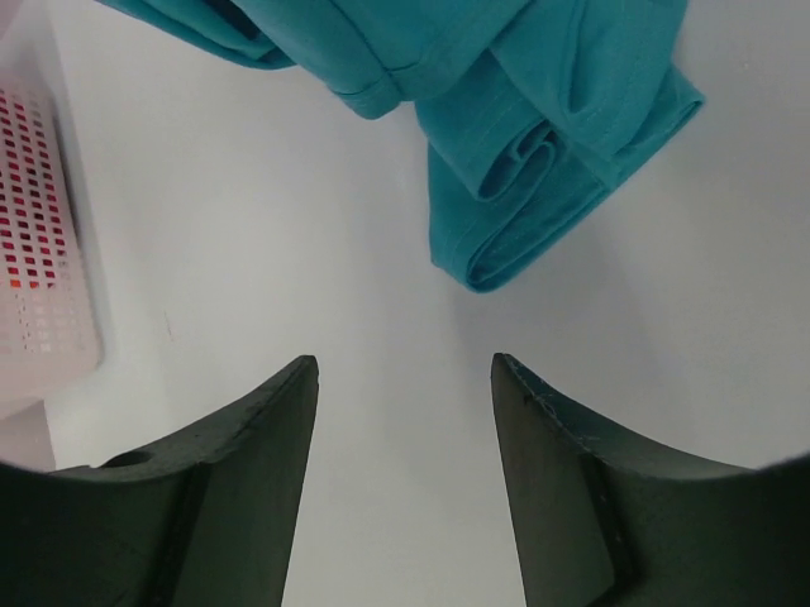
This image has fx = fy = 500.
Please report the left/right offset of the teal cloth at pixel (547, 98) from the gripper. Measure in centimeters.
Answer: right 5.0 cm
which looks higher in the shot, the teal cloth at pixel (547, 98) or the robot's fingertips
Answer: the teal cloth at pixel (547, 98)
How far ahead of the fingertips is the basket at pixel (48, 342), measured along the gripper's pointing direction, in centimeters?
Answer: ~14.7 cm
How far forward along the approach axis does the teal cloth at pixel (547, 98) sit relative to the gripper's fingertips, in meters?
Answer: ~0.081 m
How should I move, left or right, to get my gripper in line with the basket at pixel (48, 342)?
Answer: left
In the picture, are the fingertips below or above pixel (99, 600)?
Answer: above
